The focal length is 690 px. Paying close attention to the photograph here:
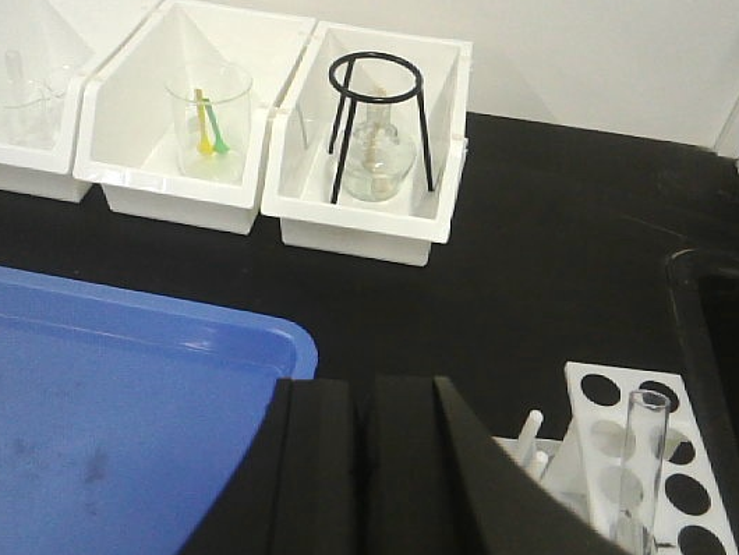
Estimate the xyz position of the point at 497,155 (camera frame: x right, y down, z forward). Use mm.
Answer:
(136, -130, 734)

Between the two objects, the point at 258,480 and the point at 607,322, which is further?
the point at 607,322

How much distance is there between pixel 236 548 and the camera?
0.248ft

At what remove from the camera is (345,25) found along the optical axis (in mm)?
681

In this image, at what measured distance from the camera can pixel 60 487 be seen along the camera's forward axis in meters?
0.44

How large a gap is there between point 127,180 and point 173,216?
0.06m

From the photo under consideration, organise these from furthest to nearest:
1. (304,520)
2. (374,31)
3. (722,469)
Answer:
1. (374,31)
2. (722,469)
3. (304,520)

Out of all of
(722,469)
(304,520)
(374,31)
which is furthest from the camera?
(374,31)

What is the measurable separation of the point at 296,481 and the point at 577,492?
350mm

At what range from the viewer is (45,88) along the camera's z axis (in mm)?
709

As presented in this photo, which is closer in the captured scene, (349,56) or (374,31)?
(349,56)

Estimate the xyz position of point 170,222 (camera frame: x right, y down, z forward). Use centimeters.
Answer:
(-17.8, -4.9, 61.9)

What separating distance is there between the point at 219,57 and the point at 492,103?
0.31 m

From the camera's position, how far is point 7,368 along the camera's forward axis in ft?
1.64

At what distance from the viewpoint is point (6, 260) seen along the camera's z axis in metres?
0.57

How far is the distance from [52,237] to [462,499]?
58.8 cm

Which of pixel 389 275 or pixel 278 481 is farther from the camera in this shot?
pixel 389 275

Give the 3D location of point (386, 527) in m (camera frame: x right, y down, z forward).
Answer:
(0.002, 0.030, 0.084)

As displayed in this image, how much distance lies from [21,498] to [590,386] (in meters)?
0.35

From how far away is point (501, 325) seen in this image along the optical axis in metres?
0.57

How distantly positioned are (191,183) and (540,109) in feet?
1.37

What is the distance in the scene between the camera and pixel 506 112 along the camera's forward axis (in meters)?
0.79

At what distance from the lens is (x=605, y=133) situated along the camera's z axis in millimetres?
778
